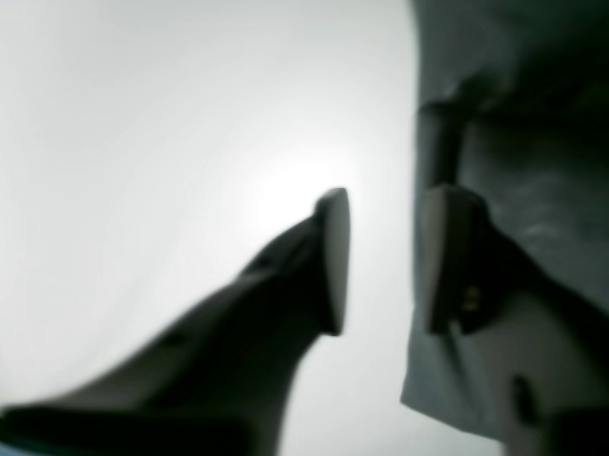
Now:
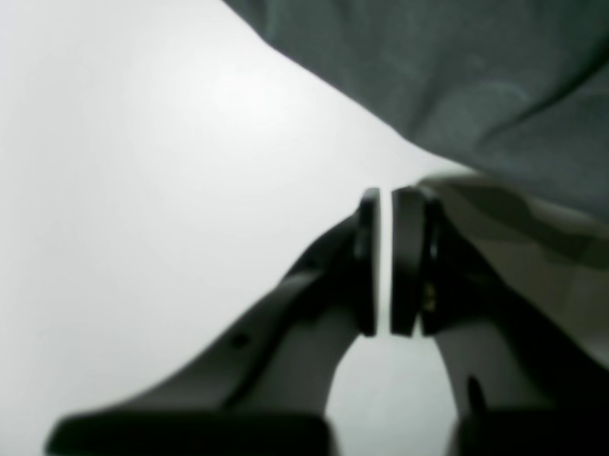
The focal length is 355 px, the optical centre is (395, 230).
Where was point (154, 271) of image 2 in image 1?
[328, 418]
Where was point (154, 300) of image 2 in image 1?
[329, 432]
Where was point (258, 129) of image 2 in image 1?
[370, 355]
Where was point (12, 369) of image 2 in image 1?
out of view
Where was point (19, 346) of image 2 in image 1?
out of view
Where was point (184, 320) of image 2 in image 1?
[346, 441]
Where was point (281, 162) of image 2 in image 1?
[384, 366]
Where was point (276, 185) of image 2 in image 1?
[384, 375]
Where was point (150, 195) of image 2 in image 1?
[322, 385]
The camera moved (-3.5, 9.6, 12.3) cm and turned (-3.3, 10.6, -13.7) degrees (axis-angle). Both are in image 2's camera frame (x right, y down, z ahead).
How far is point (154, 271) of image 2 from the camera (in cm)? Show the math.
Match in image 1: (328, 418)
Lens distortion: small
Corrected for the turn = (328, 418) rotated by (3.3, -10.6, 13.7) degrees = (217, 374)
Shift in y = 374 - 271 = 103 px
Pixels from centre = 374 - 230 = 144 px
Depth = (focal length * move down - pixels from centre * move ahead) / shift = (355 * 9.6 - 144 * 12.3) / 103 = (3408 - 1771.2) / 103 = 1636.8 / 103 = 15.9 cm
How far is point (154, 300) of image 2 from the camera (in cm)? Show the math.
Match in image 1: (329, 432)
Lens distortion: small
Corrected for the turn = (329, 432) rotated by (3.3, -10.6, 13.7) degrees = (215, 388)
Shift in y = 388 - 300 = 88 px
Pixels from centre = 388 - 230 = 158 px
Depth = (focal length * move down - pixels from centre * move ahead) / shift = (355 * 9.6 - 158 * 12.3) / 88 = (3408 - 1943.4) / 88 = 1464.6 / 88 = 16.6 cm
